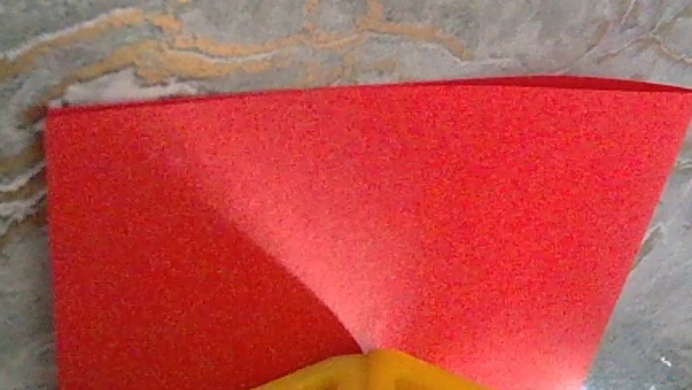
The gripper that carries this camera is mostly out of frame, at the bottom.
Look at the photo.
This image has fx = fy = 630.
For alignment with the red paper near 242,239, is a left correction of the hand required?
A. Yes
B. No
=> A
